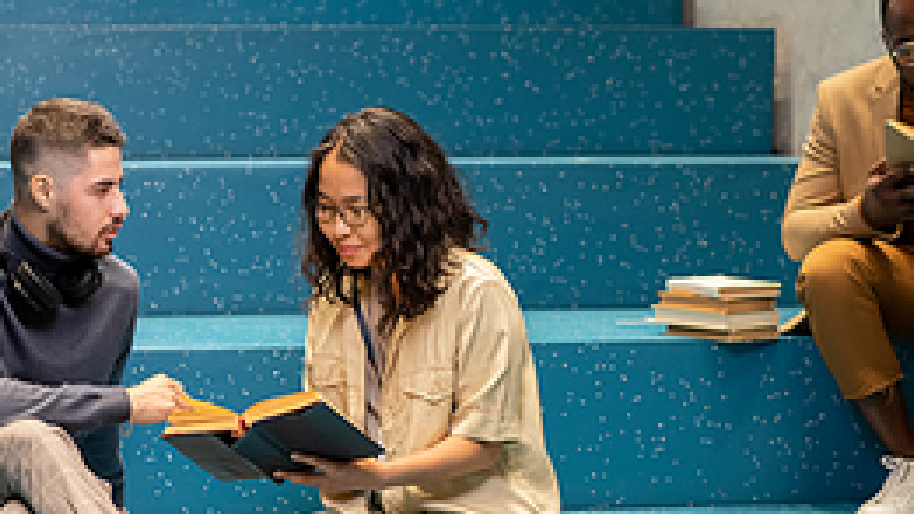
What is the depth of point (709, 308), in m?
2.844
